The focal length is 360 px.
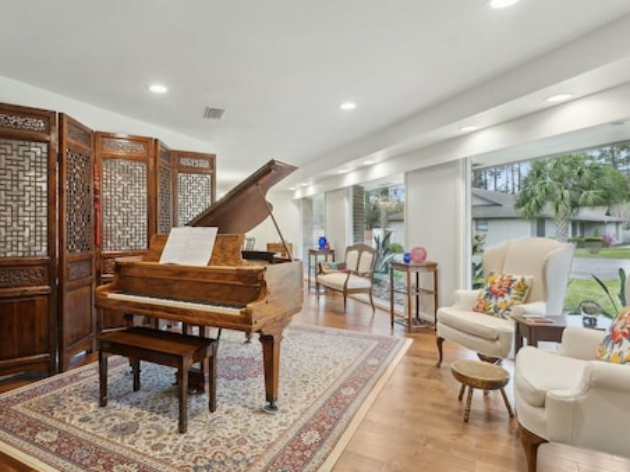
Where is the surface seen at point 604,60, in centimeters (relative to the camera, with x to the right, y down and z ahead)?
(186, -115, 261)

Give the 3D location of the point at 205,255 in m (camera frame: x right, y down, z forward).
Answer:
(-0.81, 0.14, 2.58)

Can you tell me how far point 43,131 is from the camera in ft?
9.45

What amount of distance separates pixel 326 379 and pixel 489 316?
1.52 metres

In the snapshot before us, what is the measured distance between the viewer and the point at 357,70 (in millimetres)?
3067

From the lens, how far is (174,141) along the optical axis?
4.90 metres

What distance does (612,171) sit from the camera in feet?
11.3

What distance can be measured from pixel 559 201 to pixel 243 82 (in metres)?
3.22

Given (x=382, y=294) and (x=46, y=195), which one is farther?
(x=382, y=294)

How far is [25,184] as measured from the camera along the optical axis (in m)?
2.83

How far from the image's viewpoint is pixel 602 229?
11.6 feet

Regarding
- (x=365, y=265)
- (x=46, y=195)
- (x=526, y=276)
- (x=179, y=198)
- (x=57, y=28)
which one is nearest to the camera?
(x=57, y=28)

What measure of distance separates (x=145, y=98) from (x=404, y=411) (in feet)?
11.8

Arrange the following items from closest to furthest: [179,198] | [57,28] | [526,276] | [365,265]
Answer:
[57,28], [526,276], [179,198], [365,265]

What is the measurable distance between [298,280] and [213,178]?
2.66 metres

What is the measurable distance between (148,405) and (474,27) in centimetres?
337

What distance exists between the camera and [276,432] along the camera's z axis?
225cm

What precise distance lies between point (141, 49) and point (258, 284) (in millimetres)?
1920

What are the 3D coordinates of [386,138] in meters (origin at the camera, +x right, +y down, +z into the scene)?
(0.91, -1.29, 4.94)

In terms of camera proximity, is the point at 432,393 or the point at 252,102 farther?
the point at 252,102

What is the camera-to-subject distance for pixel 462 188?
4.70 meters

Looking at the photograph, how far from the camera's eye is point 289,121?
449 centimetres

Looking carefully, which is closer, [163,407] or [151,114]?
[163,407]
